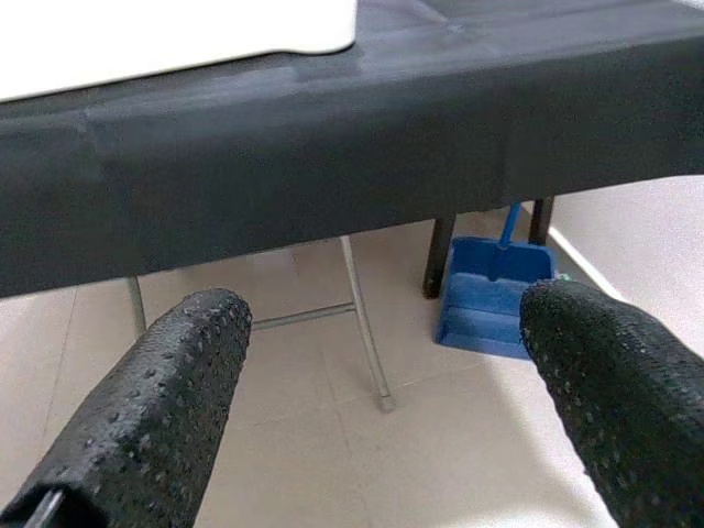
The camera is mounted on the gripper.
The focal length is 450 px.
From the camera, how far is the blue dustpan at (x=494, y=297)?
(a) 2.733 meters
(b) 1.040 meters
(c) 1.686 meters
b
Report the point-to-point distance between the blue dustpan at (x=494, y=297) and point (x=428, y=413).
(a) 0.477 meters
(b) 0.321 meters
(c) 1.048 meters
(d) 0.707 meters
b
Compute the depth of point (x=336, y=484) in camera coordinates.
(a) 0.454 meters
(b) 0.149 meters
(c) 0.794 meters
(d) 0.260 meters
c
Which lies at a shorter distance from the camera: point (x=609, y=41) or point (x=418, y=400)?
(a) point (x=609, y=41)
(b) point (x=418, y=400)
a
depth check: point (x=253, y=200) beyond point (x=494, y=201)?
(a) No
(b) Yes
a
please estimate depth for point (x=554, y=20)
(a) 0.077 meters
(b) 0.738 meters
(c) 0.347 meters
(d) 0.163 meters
c
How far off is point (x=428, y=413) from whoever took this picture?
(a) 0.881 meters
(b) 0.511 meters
a
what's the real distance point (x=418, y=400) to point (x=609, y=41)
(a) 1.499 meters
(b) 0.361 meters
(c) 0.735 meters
c
